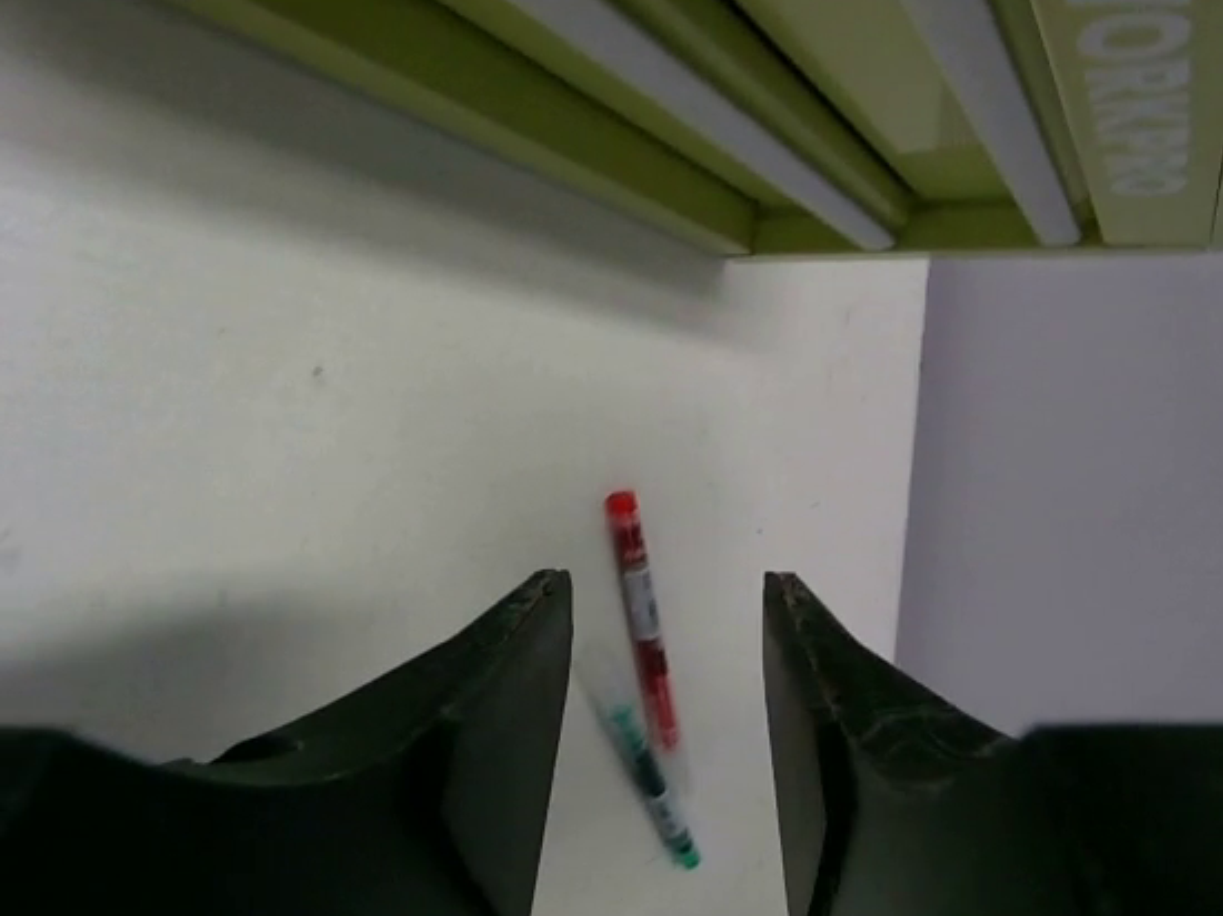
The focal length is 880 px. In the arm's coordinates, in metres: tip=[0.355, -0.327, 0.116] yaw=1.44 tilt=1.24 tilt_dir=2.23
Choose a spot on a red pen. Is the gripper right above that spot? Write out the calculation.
Red pen: at (641, 619)
Where the gripper would land: (279, 538)
Error right in the image ~ 0.141 m
Error up in the image ~ -0.054 m
Image right, in the arm's axes = (cos(yaw), sin(yaw)) = (cos(1.44), sin(1.44)) = (0.130, 0.991)
Image up, in the arm's axes = (-sin(yaw), cos(yaw)) = (-0.991, 0.130)
Move = error right * image right + error up * image up = 0.141 * (0.130, 0.991) + (-0.054) * (-0.991, 0.130) = (0.072, 0.133) m
Target = tip + move = (0.355, -0.327) + (0.072, 0.133) = (0.427, -0.194) m
Length of the move = sqrt(0.072**2 + 0.133**2) = 0.151 m
Lined up (within 0.02 m)? 0.151 >= 0.02, so no
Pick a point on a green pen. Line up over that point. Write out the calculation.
Green pen: at (650, 783)
Where the gripper would land: (279, 538)
Error right in the image ~ 0.152 m
Error up in the image ~ -0.124 m
Image right, in the arm's axes = (cos(yaw), sin(yaw)) = (cos(1.44), sin(1.44)) = (0.130, 0.991)
Image up, in the arm's axes = (-sin(yaw), cos(yaw)) = (-0.991, 0.130)
Move = error right * image right + error up * image up = 0.152 * (0.130, 0.991) + (-0.124) * (-0.991, 0.130) = (0.143, 0.135) m
Target = tip + move = (0.355, -0.327) + (0.143, 0.135) = (0.498, -0.192) m
Length of the move = sqrt(0.143**2 + 0.135**2) = 0.197 m
Already lined up (within 0.02 m)? 0.197 >= 0.02, so no
